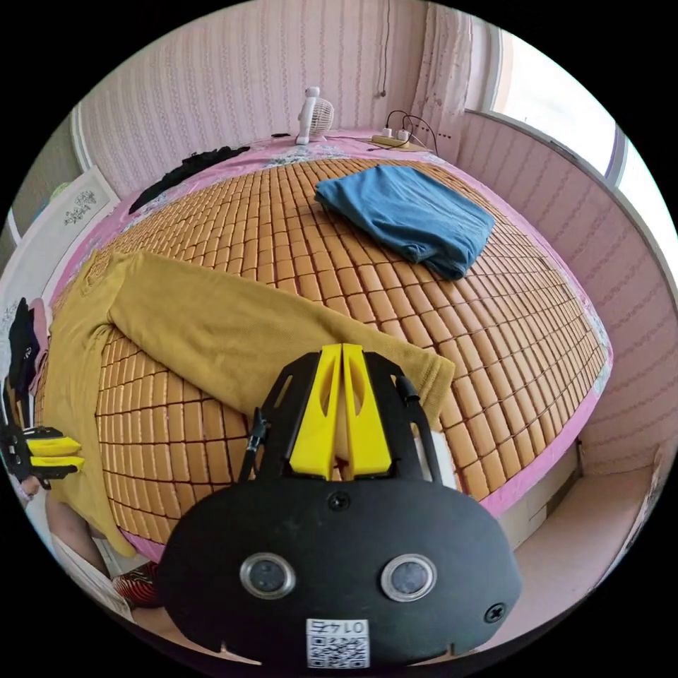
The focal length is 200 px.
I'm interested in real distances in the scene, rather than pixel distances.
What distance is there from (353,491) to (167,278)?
1.240ft

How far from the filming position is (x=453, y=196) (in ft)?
1.07

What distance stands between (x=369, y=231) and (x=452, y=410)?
26.3cm

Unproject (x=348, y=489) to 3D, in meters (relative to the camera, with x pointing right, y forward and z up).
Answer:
(0.002, 0.046, -0.040)

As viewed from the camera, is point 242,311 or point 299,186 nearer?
point 242,311

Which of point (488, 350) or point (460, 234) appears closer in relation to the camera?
point (488, 350)

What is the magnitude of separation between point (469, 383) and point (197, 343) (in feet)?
0.98

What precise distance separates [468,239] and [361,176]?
0.760 ft

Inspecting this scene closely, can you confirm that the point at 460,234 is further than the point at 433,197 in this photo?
No

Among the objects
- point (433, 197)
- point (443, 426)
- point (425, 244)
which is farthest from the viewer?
point (433, 197)

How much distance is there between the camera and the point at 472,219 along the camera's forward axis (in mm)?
292

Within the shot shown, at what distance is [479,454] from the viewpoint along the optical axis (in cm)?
14.7

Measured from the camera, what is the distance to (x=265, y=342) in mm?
190

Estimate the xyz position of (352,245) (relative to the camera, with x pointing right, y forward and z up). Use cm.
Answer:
(1.9, 27.1, 14.8)

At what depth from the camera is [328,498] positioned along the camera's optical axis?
4.4 cm

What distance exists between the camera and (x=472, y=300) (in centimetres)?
22.8

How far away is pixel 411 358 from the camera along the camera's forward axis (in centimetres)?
17.8

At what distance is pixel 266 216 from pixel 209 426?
36.5 centimetres

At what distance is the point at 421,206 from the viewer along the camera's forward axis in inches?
11.55

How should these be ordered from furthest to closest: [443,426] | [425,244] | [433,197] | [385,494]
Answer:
[433,197] → [425,244] → [443,426] → [385,494]

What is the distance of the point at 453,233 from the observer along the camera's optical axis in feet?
0.81

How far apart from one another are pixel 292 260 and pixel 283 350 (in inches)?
5.57

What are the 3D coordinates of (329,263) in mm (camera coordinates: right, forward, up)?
(-14, 251, 109)
